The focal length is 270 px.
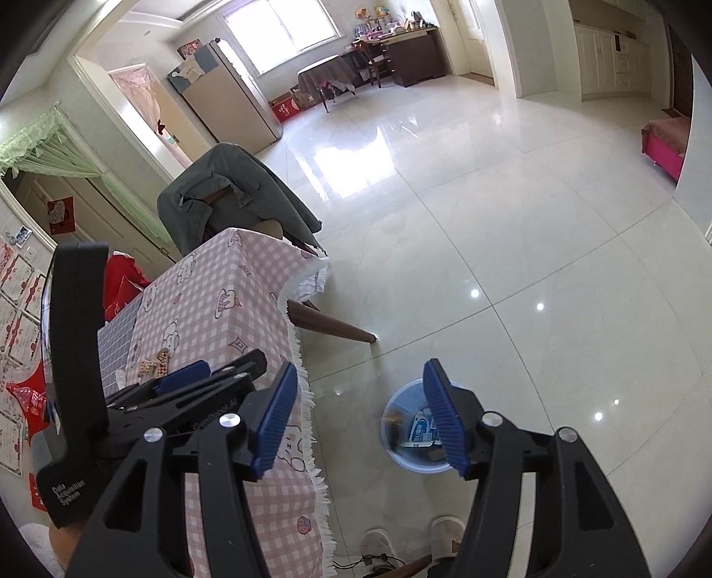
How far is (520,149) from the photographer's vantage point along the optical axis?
1332 millimetres

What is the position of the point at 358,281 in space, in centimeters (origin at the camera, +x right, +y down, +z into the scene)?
(0.2, -7.8, 127.2)

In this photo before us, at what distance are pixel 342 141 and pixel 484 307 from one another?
6.720ft

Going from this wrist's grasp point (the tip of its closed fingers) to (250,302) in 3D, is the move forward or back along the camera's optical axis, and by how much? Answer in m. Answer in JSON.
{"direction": "forward", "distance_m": 0.286}

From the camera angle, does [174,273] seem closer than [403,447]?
Yes

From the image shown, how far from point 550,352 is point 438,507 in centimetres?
64.5

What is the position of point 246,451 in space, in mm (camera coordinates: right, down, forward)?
(-32, 44, 65)

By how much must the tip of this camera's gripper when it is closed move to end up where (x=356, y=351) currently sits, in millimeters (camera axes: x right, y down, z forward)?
(-11, 176, 957)

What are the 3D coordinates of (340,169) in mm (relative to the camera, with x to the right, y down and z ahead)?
(-141, -986, 1940)

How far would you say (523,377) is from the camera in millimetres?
773

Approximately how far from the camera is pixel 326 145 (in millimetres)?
2330

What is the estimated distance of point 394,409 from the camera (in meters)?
0.675

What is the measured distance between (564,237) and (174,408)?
1.349 metres

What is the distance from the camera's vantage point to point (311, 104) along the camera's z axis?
3.397m

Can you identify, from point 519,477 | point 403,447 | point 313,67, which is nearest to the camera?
point 519,477

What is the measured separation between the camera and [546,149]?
1.247 metres

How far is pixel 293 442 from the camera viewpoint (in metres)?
0.350

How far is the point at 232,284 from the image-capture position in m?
0.393

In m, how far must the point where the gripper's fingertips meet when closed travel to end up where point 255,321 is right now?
0.314

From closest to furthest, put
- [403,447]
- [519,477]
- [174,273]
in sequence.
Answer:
[519,477], [174,273], [403,447]

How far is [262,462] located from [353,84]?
13.534 feet

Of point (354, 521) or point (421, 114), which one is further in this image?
point (421, 114)

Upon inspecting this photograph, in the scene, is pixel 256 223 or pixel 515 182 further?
pixel 515 182

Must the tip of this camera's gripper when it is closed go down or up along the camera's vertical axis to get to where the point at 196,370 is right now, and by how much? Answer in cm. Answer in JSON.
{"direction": "down", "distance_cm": 2.0}

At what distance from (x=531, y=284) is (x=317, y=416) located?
38.99 inches

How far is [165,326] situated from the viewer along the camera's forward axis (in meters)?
0.425

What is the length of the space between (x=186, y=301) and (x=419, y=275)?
931 millimetres
